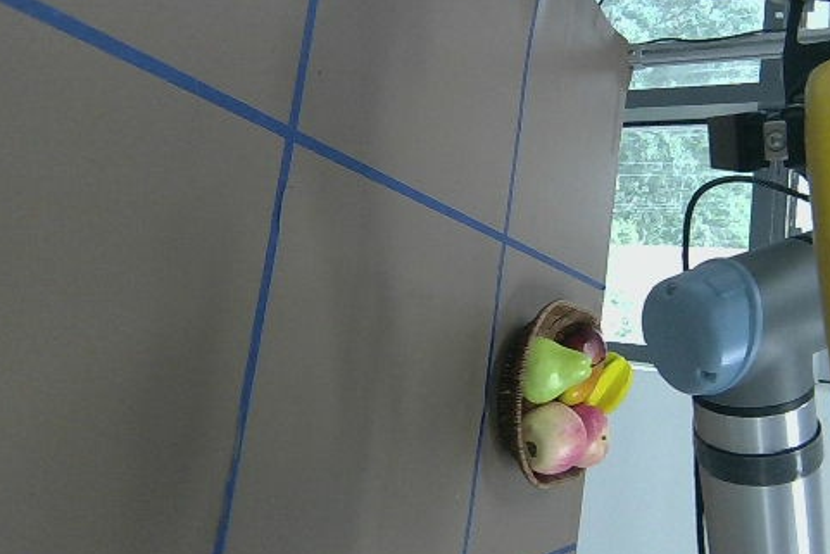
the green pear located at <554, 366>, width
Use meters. 0.064 meters wide.
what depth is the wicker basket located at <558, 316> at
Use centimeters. It's about 102.3 centimeters away.
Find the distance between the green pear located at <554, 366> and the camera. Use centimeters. Around 91.9 centimeters.
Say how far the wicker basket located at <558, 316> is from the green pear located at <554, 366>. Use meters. Around 0.117 meters, point to point.
